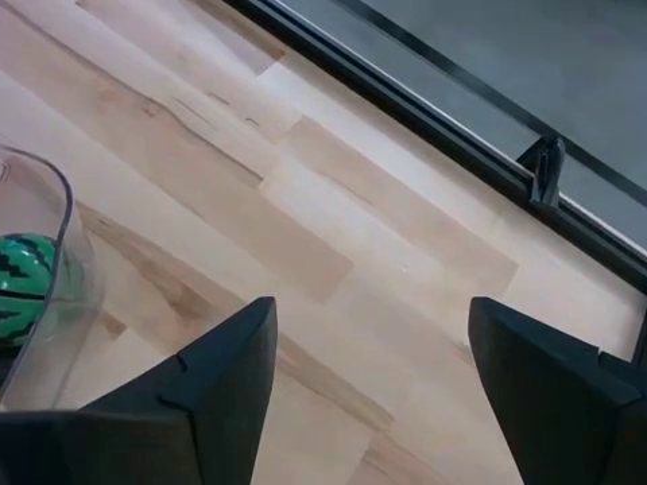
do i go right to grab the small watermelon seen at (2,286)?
No.

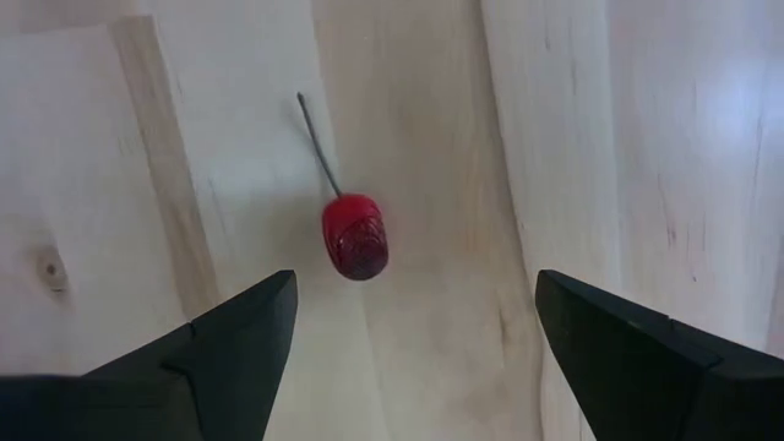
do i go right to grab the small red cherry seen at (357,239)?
No.

